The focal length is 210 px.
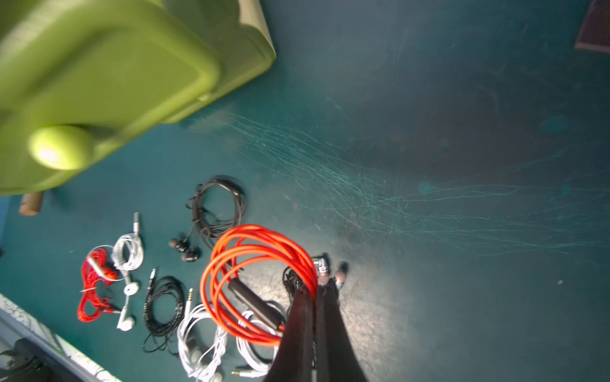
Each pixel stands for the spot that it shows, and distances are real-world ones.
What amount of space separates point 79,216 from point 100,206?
0.06m

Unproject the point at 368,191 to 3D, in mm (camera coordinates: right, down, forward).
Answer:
(70, 10, 235)

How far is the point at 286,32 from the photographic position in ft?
0.94

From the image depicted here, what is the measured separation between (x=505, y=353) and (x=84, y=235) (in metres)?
0.60

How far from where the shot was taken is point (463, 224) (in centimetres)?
20.5

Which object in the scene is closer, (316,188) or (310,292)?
(310,292)

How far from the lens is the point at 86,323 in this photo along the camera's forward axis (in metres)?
0.35

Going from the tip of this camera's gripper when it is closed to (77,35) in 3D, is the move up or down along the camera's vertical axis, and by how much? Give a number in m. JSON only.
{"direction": "up", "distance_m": 0.102}

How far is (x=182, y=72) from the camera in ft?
0.38

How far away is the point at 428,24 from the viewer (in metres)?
0.23

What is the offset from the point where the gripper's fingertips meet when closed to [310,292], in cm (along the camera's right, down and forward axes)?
(0.2, -0.7, -0.5)

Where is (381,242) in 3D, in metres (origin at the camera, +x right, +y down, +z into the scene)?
(0.082, 0.060, 0.225)

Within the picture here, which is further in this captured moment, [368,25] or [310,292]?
[368,25]

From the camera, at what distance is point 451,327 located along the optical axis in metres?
0.20

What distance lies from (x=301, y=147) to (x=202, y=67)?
0.514ft

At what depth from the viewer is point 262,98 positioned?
0.29m

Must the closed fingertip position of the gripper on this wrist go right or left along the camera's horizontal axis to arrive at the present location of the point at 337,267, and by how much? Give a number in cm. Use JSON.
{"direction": "right", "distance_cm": 3.6}

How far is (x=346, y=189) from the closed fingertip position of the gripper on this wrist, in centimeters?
16.1

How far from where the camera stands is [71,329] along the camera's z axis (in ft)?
1.20

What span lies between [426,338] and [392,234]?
94 mm

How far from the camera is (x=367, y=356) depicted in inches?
8.62

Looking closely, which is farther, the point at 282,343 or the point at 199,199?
the point at 199,199

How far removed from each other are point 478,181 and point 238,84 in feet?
0.97

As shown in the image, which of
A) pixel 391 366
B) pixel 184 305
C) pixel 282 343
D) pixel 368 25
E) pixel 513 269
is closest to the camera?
pixel 282 343

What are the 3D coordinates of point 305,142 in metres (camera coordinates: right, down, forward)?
(0.001, -0.045, 0.264)

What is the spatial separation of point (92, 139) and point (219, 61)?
0.09m

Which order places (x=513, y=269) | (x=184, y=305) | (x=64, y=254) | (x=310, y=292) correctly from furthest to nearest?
(x=64, y=254) > (x=184, y=305) > (x=513, y=269) > (x=310, y=292)
